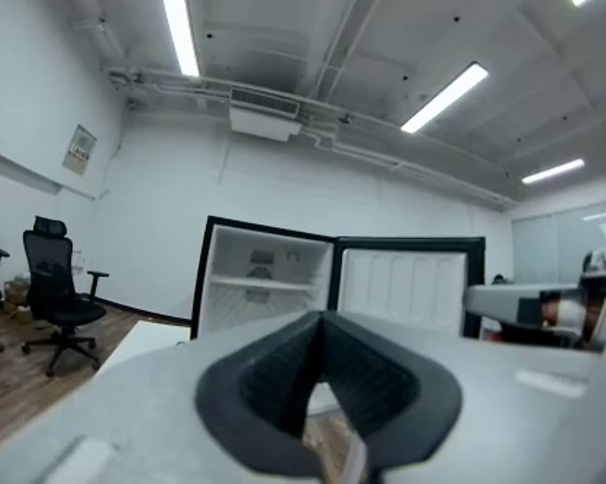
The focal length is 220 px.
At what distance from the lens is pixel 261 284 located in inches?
31.78

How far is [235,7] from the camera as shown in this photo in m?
1.36

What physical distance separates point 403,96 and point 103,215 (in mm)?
4590

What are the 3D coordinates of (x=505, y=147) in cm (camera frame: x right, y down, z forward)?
(401.7, -172.3, 309.6)

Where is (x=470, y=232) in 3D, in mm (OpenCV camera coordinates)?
(3423, -92, 3842)

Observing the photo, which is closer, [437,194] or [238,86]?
[238,86]

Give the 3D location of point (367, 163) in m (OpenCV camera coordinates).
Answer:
(1.066, -1.282, 3.336)

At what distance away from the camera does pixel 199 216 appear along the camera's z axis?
2.76m

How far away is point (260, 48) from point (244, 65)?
392 millimetres

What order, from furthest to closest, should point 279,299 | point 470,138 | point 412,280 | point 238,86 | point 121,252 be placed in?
point 470,138 > point 121,252 > point 238,86 > point 279,299 > point 412,280

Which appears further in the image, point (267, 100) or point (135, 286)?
point (135, 286)

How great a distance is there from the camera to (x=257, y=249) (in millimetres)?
820

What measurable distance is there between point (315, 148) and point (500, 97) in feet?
9.62

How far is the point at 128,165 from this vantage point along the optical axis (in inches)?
99.23

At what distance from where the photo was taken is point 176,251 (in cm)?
268.3

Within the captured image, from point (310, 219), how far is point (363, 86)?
2.03m

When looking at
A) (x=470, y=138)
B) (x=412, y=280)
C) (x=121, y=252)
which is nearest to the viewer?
(x=412, y=280)

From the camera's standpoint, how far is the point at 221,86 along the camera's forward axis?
2378mm

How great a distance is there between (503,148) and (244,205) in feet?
16.35

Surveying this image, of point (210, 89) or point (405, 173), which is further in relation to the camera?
point (405, 173)

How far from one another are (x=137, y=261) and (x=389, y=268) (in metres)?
3.16

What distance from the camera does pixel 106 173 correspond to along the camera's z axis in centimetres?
243.2

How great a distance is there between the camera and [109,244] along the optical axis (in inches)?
96.91
